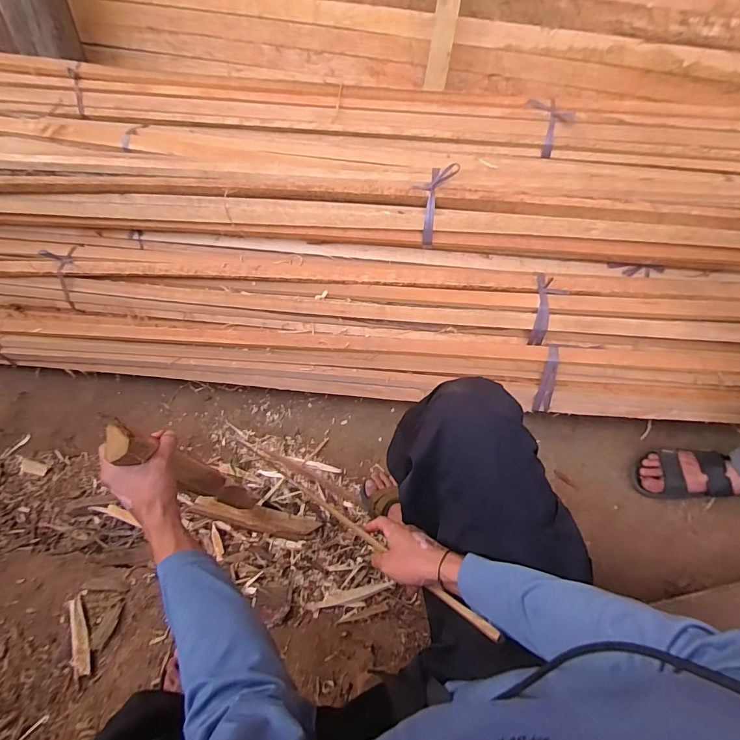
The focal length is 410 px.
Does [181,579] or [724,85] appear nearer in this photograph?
[181,579]

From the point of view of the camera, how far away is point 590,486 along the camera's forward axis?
0.912 m

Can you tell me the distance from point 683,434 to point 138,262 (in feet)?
4.228

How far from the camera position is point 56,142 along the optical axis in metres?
0.914

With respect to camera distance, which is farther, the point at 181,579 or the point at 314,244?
the point at 314,244

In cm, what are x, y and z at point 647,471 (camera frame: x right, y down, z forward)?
(60.5, 22.0, 88.5)

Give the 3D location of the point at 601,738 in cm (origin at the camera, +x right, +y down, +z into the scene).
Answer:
(13.8, 22.0, 24.2)

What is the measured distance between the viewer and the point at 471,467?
1.528ft

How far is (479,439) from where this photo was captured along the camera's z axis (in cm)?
46.6

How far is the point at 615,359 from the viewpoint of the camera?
78.8 cm

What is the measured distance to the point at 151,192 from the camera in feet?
2.869

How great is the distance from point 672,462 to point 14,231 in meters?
1.558

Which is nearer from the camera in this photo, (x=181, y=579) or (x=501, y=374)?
(x=181, y=579)

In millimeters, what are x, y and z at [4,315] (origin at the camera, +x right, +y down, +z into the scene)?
(-870, -131, 968)

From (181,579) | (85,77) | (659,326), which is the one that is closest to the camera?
(181,579)

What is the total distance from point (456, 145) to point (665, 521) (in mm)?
946

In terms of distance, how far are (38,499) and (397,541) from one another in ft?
3.017

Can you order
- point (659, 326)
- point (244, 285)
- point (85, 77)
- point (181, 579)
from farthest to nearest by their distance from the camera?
point (85, 77) > point (244, 285) > point (659, 326) > point (181, 579)

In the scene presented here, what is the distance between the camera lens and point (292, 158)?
0.884 metres

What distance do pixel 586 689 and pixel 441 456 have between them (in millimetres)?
238

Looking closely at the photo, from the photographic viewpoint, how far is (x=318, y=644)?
73.8cm

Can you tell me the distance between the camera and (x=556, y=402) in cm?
87.5

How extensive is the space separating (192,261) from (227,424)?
0.398 meters
